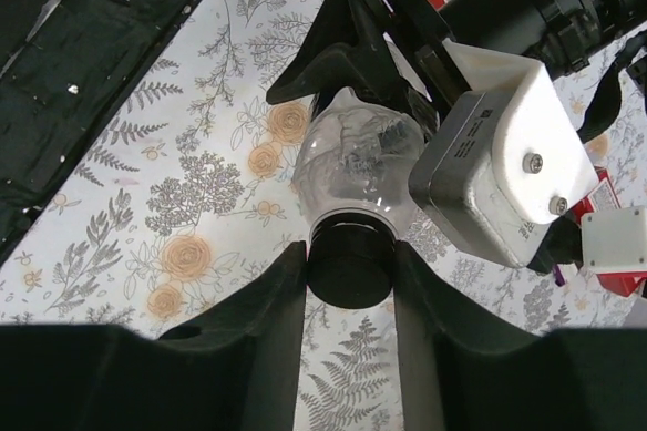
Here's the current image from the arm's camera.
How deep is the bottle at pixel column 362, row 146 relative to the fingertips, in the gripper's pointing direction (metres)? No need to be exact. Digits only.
0.04
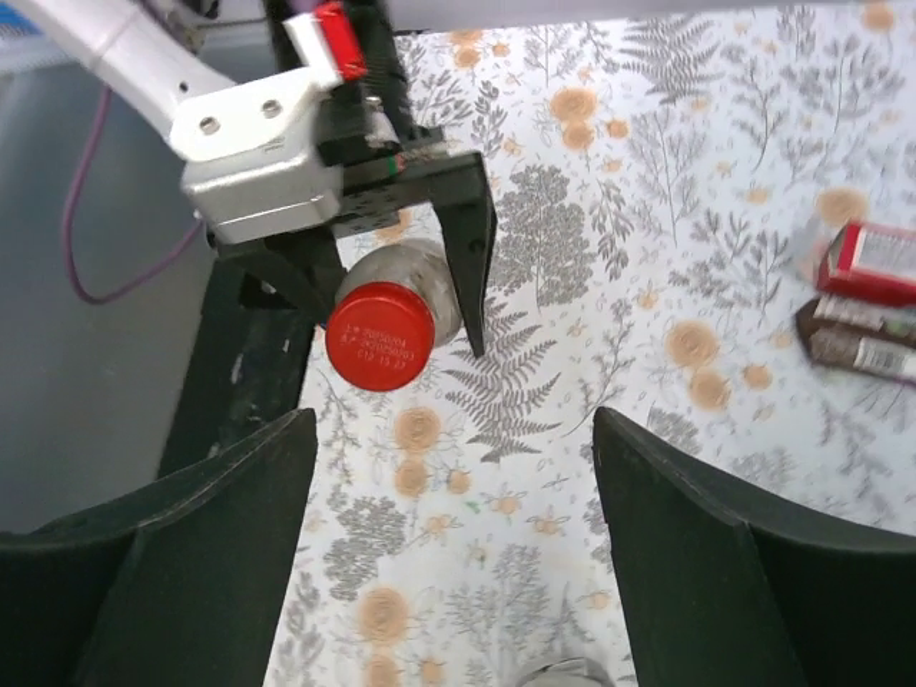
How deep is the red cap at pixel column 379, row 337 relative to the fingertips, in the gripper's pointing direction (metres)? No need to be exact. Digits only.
0.05
